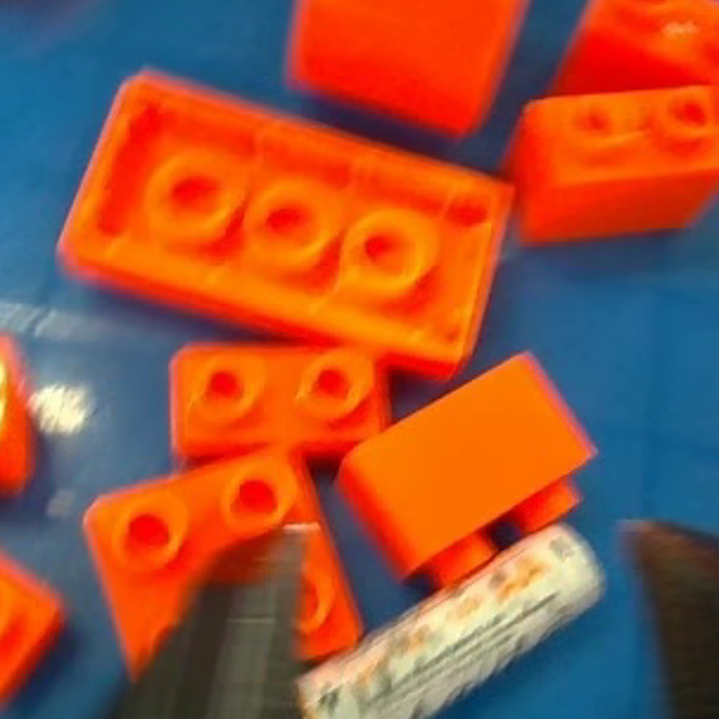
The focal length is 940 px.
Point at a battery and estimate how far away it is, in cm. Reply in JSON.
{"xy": [373, 694], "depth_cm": 13.2}
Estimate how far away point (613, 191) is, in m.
0.156
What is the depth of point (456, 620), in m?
0.137
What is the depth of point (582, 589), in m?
0.140
